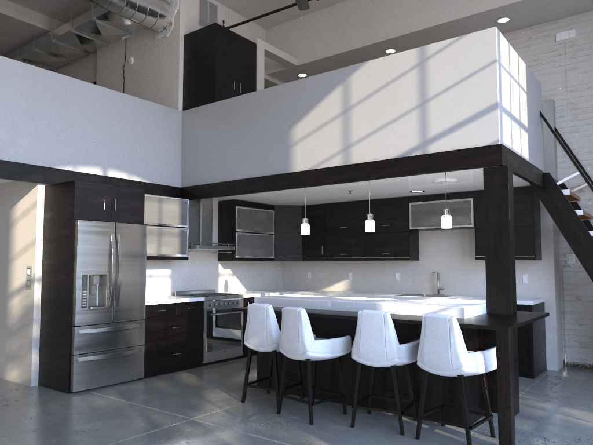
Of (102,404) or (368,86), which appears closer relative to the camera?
(102,404)

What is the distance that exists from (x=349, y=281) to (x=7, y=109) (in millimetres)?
5230

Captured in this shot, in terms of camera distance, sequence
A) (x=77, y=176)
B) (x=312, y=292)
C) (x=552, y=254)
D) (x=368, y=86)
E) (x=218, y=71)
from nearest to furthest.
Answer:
(x=368, y=86) < (x=77, y=176) < (x=552, y=254) < (x=218, y=71) < (x=312, y=292)

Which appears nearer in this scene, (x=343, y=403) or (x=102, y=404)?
(x=343, y=403)

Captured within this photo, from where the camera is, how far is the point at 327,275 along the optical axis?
8.47m

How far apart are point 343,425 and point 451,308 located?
1306 millimetres

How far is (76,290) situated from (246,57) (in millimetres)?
4179

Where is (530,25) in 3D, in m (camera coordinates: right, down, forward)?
(3.23, -2.84, 7.10)

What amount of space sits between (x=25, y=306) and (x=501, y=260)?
498 cm

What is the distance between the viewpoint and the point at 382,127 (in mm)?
5381

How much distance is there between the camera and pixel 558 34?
22.6 feet

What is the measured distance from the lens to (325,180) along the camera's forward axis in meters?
5.74

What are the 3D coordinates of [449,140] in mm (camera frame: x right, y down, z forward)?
(1468, -865, 4941)

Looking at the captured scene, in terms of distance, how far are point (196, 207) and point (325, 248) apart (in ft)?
7.07

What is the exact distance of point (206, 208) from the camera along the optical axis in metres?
7.25

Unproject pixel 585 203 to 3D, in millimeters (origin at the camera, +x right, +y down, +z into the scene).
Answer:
(3727, -345, 6617)

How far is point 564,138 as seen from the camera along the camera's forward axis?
6803mm

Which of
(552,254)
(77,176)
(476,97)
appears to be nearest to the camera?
(476,97)

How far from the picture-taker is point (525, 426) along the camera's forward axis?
13.7ft

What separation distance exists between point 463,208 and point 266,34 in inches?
185

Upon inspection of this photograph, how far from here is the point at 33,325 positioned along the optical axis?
5.56m

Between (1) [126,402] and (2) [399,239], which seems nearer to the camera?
(1) [126,402]

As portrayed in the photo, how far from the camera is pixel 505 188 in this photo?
15.1 ft
